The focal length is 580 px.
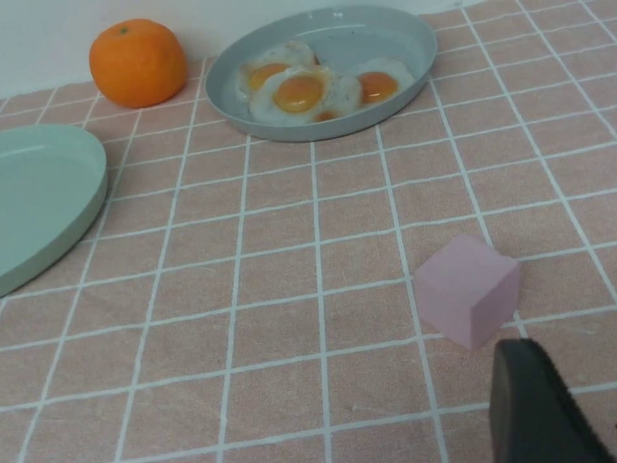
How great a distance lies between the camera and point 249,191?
39.7 cm

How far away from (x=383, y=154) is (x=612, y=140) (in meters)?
0.145

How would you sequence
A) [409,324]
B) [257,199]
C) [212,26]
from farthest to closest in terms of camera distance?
[212,26] → [257,199] → [409,324]

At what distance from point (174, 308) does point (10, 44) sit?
36.2cm

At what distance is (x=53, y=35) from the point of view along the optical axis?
0.548 m

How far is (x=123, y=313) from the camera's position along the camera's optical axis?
337mm

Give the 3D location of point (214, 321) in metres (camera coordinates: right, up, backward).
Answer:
(-0.051, -0.049, -0.318)

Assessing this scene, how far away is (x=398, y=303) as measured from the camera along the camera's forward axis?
11.79 inches

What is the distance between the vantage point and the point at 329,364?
28.2 cm

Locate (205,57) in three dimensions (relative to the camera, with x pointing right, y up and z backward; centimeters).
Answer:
(-9.6, 16.4, -56.3)

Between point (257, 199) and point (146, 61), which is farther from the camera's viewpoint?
point (146, 61)

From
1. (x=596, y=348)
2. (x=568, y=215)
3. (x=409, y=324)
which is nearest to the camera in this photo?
(x=596, y=348)

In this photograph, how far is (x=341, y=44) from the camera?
0.518 meters

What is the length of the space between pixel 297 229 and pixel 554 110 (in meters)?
0.197

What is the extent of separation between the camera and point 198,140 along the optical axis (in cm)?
45.8

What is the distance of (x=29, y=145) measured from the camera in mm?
483

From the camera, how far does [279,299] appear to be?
0.319 metres

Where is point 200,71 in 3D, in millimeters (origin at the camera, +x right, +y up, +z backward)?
(-98, 146, -545)

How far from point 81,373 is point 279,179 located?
0.171 metres

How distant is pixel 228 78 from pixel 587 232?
0.322 meters

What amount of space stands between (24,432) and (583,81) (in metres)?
0.409

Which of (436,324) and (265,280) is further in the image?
(265,280)

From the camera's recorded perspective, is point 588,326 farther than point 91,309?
No
